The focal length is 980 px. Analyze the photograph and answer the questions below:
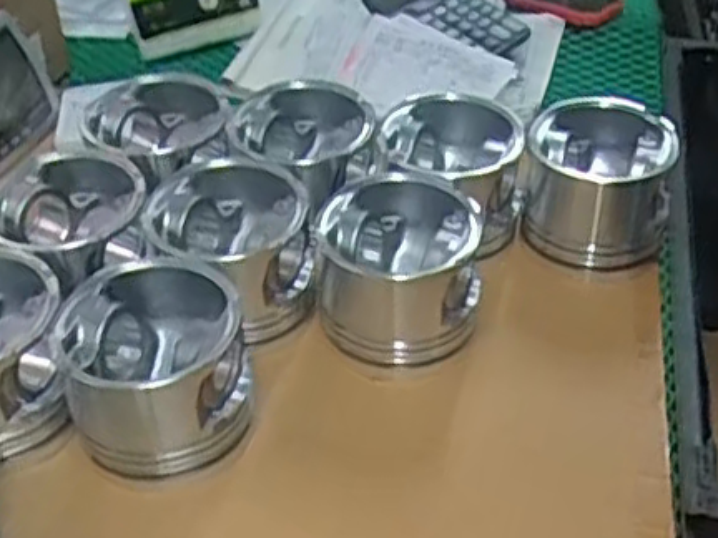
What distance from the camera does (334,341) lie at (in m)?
0.724

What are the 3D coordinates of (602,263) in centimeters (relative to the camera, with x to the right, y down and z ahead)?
(20.1, -0.5, 80.3)

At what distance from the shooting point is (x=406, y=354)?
704 millimetres

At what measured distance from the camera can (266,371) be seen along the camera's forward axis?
2.343 feet

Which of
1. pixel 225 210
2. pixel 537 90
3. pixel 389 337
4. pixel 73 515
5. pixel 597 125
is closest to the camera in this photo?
pixel 73 515

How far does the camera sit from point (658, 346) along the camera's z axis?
0.751 meters

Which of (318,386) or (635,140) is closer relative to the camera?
(318,386)

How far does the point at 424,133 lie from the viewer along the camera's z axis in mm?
835

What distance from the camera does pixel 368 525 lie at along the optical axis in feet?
2.009

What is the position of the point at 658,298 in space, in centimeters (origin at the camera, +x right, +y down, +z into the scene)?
(24.9, 2.4, 80.6)

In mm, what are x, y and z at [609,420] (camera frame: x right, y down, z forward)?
(178, 108, 692)

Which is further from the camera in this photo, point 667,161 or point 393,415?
point 667,161

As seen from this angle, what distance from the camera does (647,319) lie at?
0.784 metres

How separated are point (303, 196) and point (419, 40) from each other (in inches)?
16.23

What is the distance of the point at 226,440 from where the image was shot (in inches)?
25.45

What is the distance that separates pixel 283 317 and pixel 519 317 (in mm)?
191

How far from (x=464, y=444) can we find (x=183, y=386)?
199 mm

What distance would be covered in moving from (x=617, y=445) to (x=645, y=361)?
0.096m

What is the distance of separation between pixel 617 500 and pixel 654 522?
0.086 ft

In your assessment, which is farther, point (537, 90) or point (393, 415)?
point (537, 90)

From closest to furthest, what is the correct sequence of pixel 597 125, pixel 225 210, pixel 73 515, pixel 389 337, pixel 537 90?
pixel 73 515
pixel 389 337
pixel 225 210
pixel 597 125
pixel 537 90

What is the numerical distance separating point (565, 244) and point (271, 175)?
9.75 inches

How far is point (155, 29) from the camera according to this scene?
1.110m
